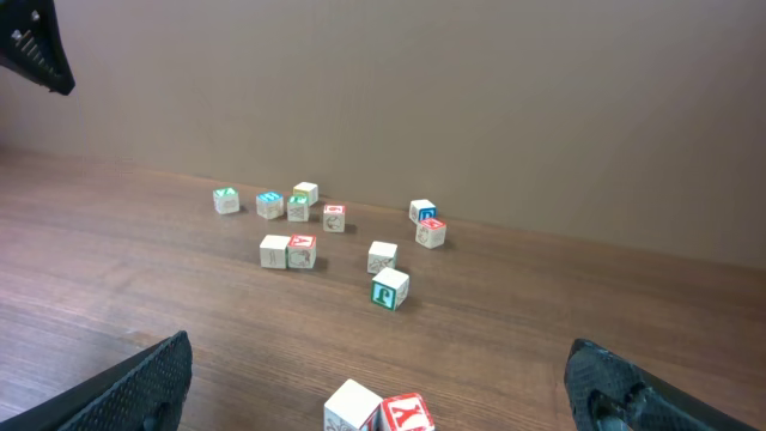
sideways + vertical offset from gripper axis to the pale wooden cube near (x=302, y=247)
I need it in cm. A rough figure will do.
Left: 9 cm / down: 15 cm

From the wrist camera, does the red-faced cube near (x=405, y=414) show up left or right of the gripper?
Right

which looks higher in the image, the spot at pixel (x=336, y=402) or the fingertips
The fingertips

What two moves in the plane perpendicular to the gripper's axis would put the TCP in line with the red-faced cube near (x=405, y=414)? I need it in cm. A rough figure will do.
Right: 2 cm / down: 16 cm

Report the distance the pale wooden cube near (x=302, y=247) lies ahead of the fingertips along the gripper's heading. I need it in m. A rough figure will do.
0.33 m

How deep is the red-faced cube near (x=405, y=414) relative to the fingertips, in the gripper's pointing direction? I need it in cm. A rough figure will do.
11 cm

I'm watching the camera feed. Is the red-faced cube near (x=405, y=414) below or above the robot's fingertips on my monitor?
Below

